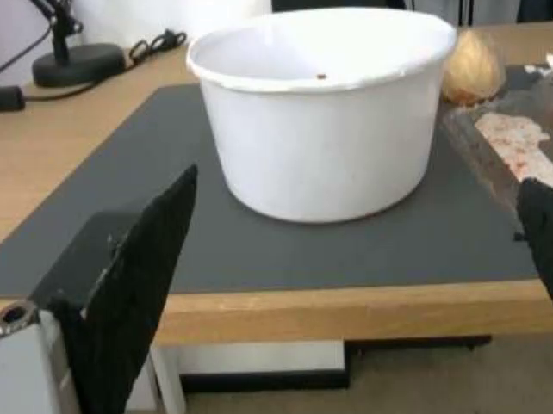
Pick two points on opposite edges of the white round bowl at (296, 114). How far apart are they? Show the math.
Physical size ≈ 17.7 cm
Endpoints: (208, 114), (435, 114)
Size in the image = 435 - 208 = 227 px
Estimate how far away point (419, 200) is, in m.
0.341
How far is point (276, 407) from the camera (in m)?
1.197
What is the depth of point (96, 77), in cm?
68.1
